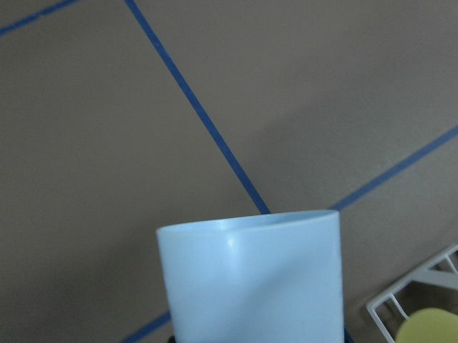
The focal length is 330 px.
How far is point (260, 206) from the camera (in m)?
0.373
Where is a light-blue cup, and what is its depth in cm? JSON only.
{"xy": [256, 279], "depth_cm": 11.4}
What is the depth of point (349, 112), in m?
0.404
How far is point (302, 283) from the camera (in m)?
0.117
